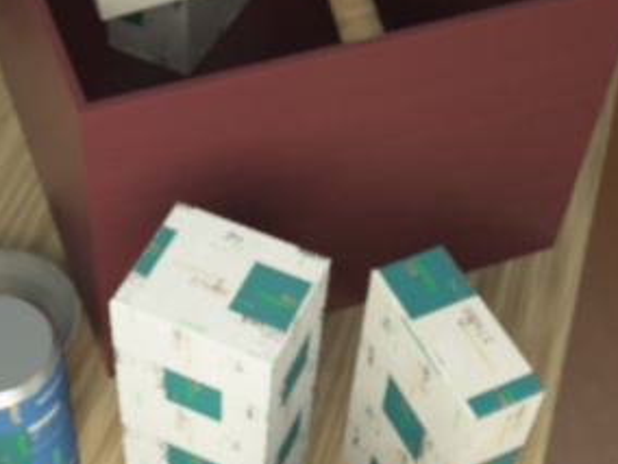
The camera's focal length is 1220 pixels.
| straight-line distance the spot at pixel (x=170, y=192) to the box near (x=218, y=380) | 130 millimetres |
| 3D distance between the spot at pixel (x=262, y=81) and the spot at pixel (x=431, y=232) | 195 millimetres |
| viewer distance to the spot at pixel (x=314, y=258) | 530 millimetres |
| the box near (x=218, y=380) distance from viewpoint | 518 millimetres |
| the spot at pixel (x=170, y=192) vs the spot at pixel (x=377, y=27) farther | the spot at pixel (x=377, y=27) |
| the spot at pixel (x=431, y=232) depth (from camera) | 733 millimetres |
